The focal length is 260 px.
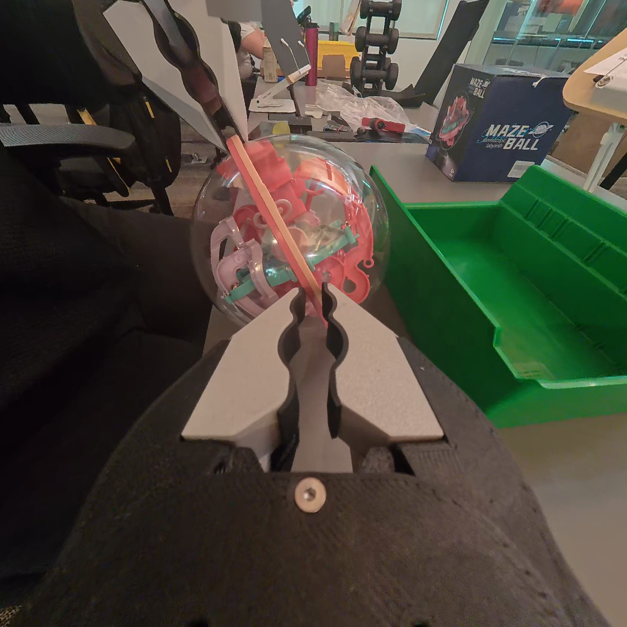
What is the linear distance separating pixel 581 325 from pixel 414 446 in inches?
13.23

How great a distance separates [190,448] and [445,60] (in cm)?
173.4

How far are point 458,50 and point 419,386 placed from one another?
161.2cm

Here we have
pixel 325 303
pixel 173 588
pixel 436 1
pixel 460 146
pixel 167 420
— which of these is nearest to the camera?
pixel 173 588

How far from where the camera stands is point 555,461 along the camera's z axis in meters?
0.194

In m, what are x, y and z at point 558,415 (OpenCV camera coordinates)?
(0.182, 0.076, 0.195)

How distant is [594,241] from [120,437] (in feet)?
1.655

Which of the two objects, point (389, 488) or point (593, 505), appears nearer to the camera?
point (389, 488)

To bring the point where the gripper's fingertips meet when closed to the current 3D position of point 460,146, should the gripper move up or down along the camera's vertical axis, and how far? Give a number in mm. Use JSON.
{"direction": "up", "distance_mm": 310}

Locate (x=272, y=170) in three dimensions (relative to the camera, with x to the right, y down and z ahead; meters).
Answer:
(-0.025, -0.086, 0.158)

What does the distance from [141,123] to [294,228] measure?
1.236m

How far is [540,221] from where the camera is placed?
1.036 ft

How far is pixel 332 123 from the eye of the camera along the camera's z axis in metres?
0.813

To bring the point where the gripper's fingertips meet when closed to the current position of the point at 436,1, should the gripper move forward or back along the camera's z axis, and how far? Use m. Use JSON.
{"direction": "forward", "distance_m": 3.557}

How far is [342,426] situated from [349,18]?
264.4 cm

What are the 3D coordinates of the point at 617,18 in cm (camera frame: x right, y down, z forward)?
(409.0, -397.2, 353.7)

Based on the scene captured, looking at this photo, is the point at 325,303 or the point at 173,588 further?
the point at 325,303

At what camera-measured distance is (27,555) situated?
0.716ft

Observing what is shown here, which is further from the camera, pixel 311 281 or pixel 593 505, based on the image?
pixel 593 505

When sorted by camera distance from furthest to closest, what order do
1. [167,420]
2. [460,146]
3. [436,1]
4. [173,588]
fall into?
[436,1], [460,146], [167,420], [173,588]

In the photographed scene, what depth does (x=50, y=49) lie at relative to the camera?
251 millimetres

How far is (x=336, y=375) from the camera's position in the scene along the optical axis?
0.263 ft

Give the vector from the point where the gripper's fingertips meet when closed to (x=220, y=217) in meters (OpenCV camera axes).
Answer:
(-0.058, -0.045, 0.011)

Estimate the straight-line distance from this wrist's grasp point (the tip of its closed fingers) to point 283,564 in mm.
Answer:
124

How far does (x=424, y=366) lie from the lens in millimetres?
84

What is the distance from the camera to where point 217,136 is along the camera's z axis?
179 mm

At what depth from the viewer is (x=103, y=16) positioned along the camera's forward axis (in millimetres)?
163
